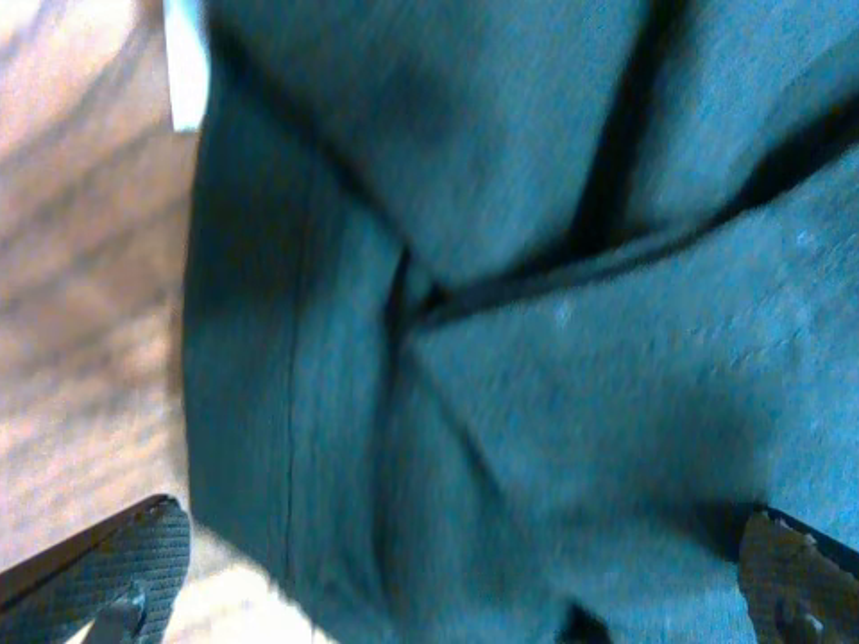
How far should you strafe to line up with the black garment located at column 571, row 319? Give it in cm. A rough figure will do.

Right by 2 cm

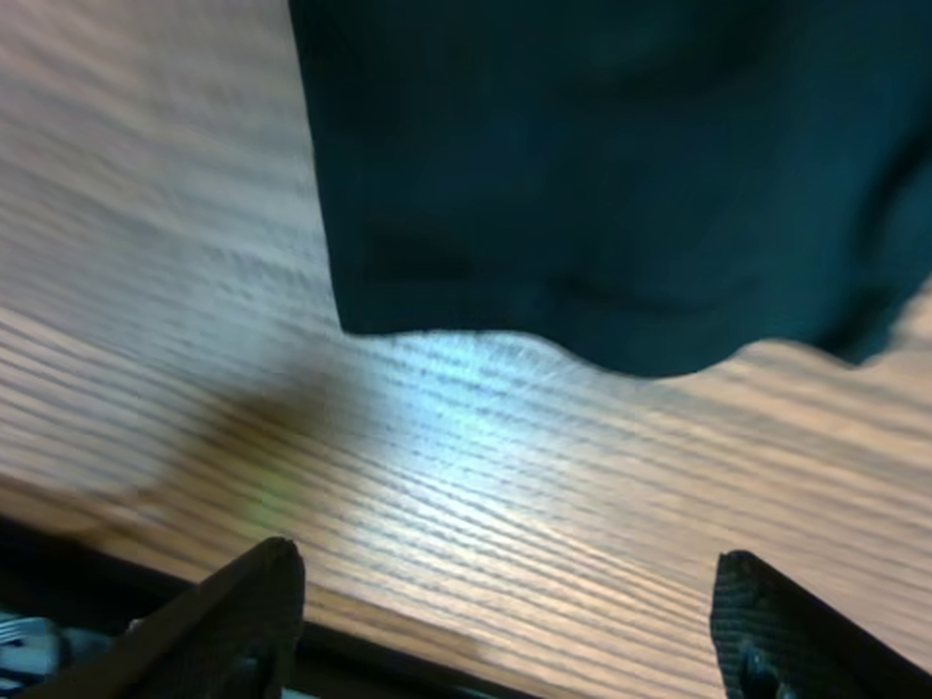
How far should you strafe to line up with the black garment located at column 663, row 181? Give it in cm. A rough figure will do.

Right by 3 cm

